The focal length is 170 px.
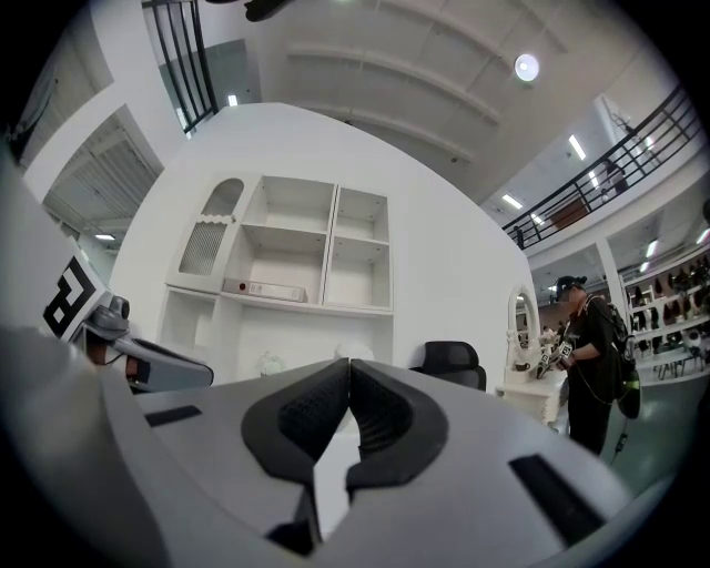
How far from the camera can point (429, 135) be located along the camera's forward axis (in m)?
3.763

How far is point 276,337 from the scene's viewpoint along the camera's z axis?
76.7 centimetres

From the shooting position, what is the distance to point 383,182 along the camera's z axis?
1.241 metres

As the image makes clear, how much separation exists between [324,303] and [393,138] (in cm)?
521.9

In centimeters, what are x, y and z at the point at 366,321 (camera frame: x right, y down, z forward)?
(6.4, 22.5, 89.2)

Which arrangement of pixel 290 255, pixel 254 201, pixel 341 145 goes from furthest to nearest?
pixel 341 145 > pixel 290 255 > pixel 254 201

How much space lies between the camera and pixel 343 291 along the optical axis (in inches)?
35.66

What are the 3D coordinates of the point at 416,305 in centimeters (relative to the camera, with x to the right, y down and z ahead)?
(37.4, 15.7, 97.7)

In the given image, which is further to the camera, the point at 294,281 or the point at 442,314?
the point at 442,314

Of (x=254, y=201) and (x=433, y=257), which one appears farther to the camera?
(x=433, y=257)

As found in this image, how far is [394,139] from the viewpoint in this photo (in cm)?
376.8

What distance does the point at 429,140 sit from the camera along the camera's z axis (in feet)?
12.557

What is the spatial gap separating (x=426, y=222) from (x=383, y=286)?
781 mm

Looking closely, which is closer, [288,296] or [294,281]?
[288,296]

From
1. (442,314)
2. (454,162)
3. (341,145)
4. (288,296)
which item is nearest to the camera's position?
(288,296)

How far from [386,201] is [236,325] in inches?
39.46

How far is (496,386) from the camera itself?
95.3 centimetres

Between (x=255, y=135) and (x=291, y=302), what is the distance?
5.373 ft

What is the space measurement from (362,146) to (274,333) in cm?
171.4

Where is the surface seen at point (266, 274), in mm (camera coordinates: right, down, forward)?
(-474, -28, 843)

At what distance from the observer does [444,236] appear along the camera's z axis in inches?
47.99

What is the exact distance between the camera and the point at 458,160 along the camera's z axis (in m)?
4.064

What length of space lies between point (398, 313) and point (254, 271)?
83.7cm
